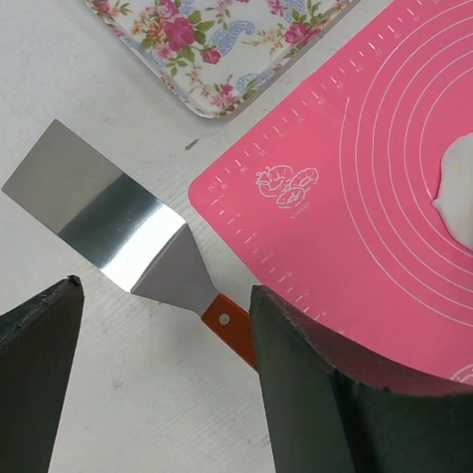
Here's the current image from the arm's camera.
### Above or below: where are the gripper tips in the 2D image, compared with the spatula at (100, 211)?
below

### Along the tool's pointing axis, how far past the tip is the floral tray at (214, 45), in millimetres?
243 millimetres

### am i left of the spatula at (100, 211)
no

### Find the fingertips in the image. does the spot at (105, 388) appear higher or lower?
lower

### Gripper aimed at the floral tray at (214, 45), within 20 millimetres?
no

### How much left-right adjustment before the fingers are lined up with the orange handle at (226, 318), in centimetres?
3.5 centimetres right

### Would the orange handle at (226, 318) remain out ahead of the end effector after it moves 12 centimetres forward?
no

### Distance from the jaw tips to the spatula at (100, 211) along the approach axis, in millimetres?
148 millimetres

